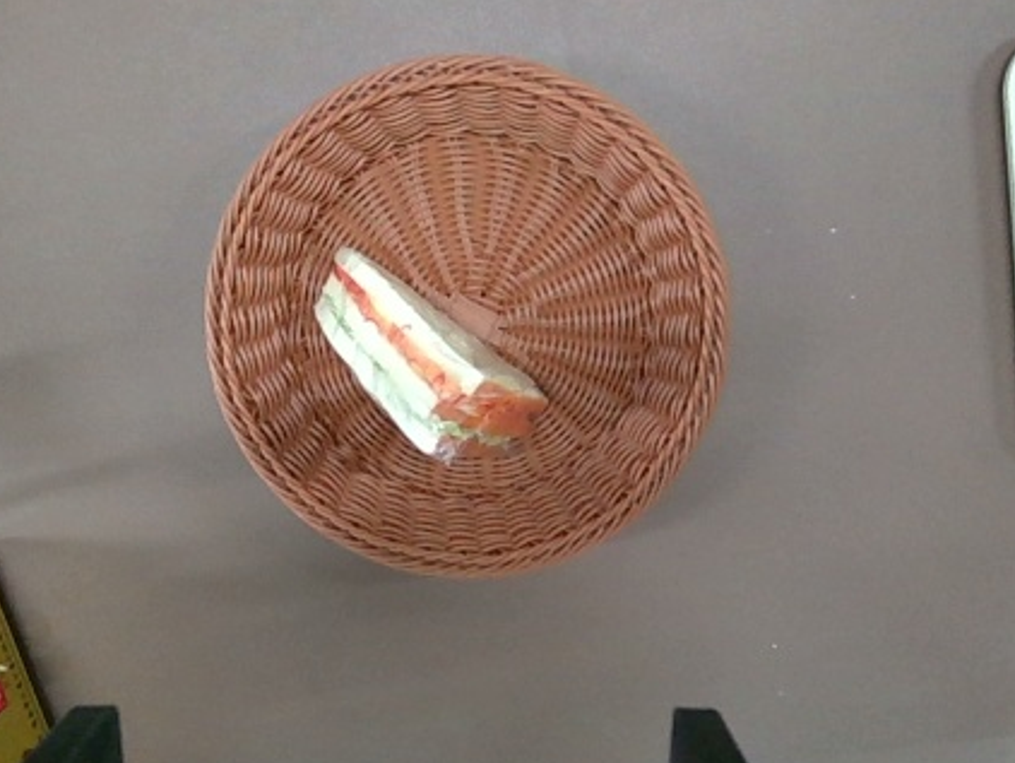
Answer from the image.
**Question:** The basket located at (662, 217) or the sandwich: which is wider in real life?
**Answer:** the basket

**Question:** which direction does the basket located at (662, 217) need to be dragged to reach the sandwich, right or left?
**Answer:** left

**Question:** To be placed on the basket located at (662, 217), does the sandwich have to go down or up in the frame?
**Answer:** up

